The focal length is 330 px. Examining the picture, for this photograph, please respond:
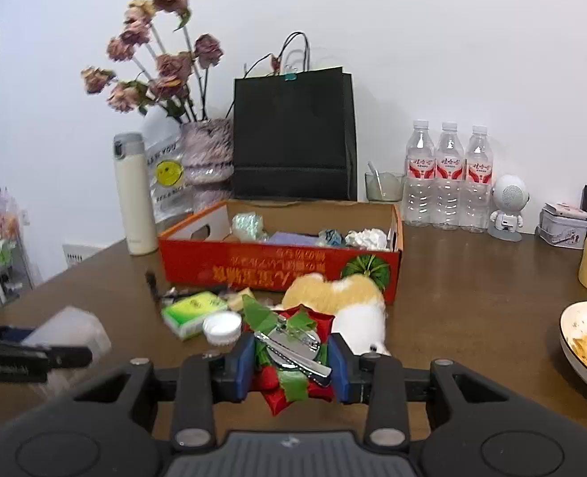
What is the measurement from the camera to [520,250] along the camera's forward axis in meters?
0.534

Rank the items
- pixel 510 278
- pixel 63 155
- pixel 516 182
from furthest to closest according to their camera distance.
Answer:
pixel 63 155 > pixel 516 182 > pixel 510 278

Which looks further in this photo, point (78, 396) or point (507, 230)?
point (507, 230)

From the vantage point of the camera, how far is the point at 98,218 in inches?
42.95

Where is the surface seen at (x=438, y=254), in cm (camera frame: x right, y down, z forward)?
(24.9, 2.5, 53.2)

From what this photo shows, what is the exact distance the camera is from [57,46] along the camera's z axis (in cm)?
90.1

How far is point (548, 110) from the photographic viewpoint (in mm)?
526

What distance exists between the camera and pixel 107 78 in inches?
25.51

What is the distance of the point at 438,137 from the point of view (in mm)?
646

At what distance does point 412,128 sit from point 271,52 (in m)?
0.370

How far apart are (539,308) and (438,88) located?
49.0 cm

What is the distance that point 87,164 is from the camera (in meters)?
1.023

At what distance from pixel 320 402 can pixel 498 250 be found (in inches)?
18.94

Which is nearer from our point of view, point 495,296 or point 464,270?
point 495,296

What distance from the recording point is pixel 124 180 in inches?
21.41

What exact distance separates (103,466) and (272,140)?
67.5 centimetres

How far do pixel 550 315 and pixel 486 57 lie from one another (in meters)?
0.541

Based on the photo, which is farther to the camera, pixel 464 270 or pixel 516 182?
pixel 516 182

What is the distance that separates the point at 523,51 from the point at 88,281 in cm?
97.8

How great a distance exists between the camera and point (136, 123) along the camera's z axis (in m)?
0.891

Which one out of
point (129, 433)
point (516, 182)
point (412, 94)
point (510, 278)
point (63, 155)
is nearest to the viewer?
point (129, 433)

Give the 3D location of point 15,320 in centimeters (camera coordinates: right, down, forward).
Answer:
(-43.1, 11.6, 36.6)

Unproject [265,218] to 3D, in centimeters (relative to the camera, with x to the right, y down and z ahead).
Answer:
(-5.3, -3.9, 63.7)
